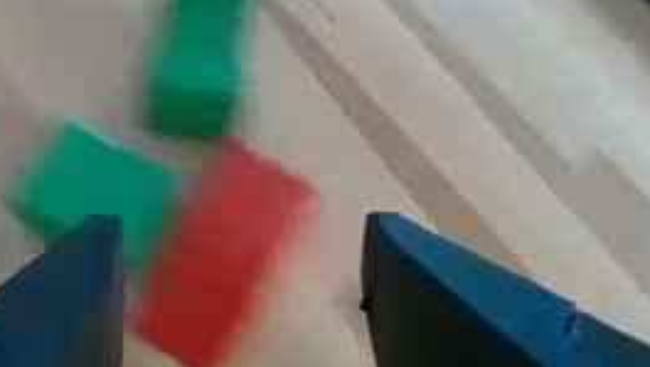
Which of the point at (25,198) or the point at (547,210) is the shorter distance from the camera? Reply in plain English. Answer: The point at (25,198) is closest.
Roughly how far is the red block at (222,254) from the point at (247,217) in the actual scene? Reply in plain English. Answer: Roughly 1.2 centimeters in a straight line.
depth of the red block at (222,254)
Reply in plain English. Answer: 22.0 centimeters.
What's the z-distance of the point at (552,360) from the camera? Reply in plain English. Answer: Close to 7.1 centimeters.
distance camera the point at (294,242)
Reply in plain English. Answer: About 24.5 centimeters.
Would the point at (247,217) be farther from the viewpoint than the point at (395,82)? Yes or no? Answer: No
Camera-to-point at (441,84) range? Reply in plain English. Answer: It's 28.8 centimeters away.
